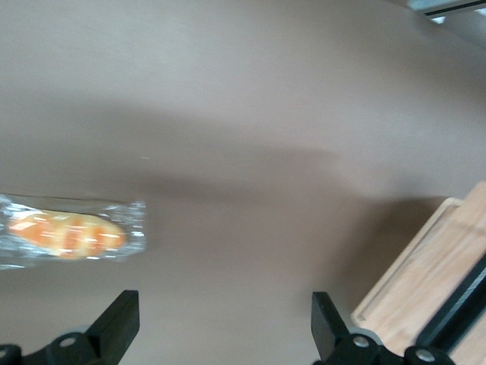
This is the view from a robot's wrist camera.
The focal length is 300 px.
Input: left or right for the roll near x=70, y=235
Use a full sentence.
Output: To bring the tool in line with the roll near x=70, y=235, nudge it left.
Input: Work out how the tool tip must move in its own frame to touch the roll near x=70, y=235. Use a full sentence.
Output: The hand-frame displacement from the fingertips to the roll near x=70, y=235 is 22.1 cm to the left, 5.1 cm down and 22.5 cm forward.
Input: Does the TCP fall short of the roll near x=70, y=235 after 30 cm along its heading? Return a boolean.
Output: False
